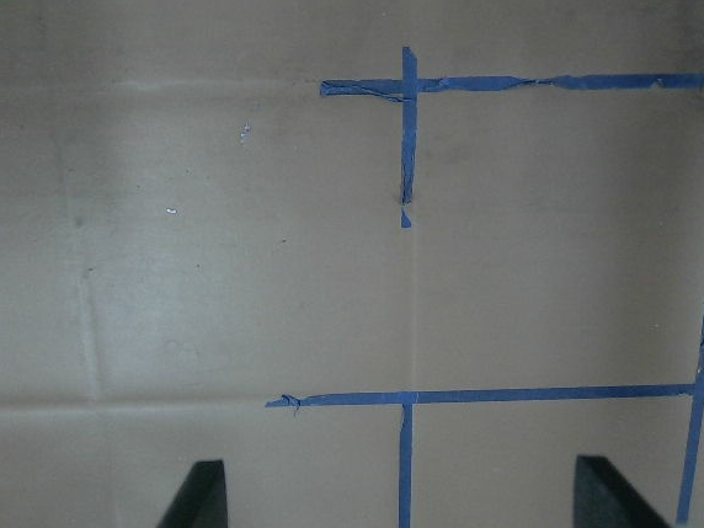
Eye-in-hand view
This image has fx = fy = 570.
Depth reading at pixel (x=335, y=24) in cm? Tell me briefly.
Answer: About 39.7 cm.
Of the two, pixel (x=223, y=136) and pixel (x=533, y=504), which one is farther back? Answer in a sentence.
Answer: Pixel (x=533, y=504) lies farther out.
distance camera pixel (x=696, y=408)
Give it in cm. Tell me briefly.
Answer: Maybe 46.7 cm.
